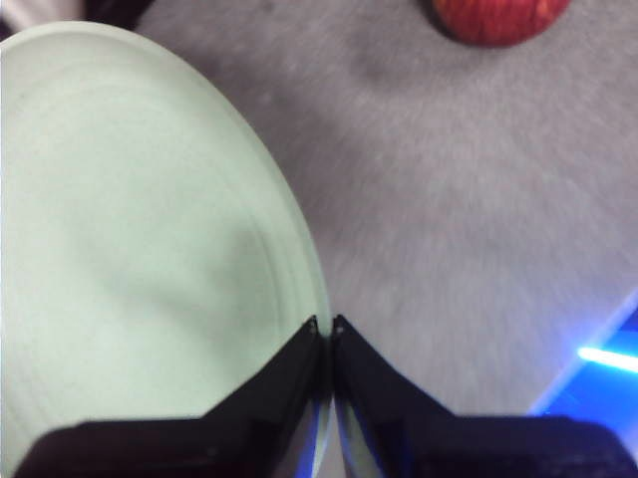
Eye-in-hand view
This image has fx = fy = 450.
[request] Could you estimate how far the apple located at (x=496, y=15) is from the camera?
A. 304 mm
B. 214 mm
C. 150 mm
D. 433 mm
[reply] B.
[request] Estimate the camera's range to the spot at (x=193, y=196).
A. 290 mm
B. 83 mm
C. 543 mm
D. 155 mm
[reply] D.
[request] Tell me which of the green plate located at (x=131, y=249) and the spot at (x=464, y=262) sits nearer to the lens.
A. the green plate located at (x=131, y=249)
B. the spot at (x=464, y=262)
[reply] A.
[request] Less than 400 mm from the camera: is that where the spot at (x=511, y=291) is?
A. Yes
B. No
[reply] A.
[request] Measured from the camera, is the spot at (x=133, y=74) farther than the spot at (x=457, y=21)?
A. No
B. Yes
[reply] A.
